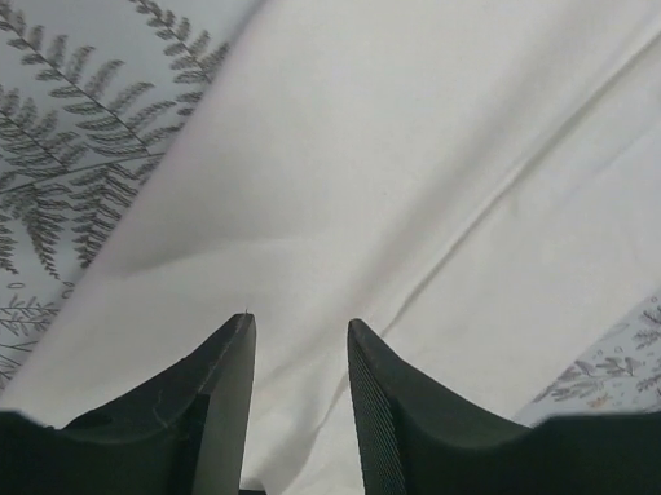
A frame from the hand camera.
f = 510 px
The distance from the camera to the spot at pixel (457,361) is 0.256 m.
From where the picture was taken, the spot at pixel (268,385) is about 0.223 m away.
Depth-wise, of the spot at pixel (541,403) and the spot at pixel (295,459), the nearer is the spot at pixel (295,459).
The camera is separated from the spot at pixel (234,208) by 0.173 m.
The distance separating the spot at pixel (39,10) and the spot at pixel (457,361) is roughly 0.223 m.
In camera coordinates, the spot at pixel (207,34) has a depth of 0.142 m.
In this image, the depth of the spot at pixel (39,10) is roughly 0.127 m.
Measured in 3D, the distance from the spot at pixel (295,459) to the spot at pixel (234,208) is 0.150 m.
